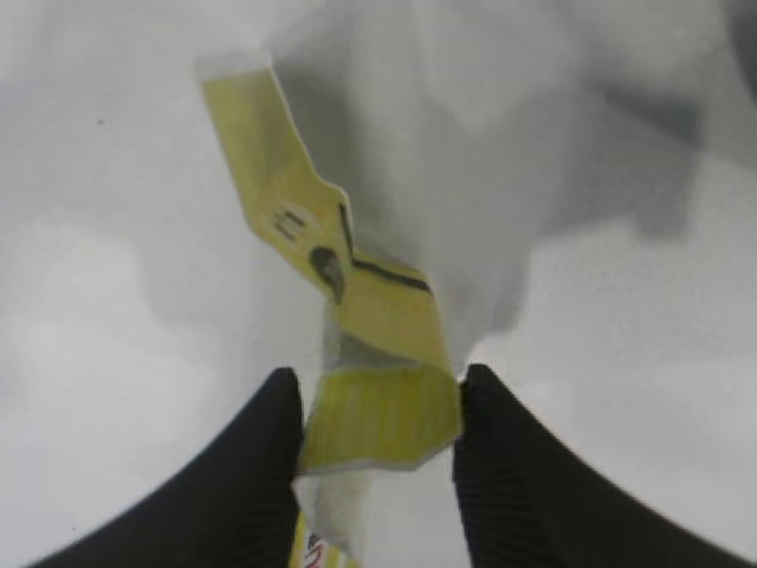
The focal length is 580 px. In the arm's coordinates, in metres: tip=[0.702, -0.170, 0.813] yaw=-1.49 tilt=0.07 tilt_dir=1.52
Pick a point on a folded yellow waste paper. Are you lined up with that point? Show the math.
Folded yellow waste paper: at (354, 320)
Going straight down, the gripper lands at: (375, 383)
Offset right in the image ~ -0.004 m
Offset up in the image ~ 0.015 m
Image right, in the arm's axes = (cos(yaw), sin(yaw)) = (cos(-1.49), sin(-1.49)) = (0.081, -0.997)
Image up, in the arm's axes = (-sin(yaw), cos(yaw)) = (0.997, 0.081)
Move = offset right * image right + offset up * image up = -0.004 * (0.081, -0.997) + 0.015 * (0.997, 0.081) = (0.015, 0.005) m
Goal = tip + move = (0.702, -0.170) + (0.015, 0.005) = (0.717, -0.165) m
Length of the move = sqrt(0.015**2 + 0.005**2) = 0.016 m
Lined up (within 0.02 m)? 0.016 < 0.02, so yes
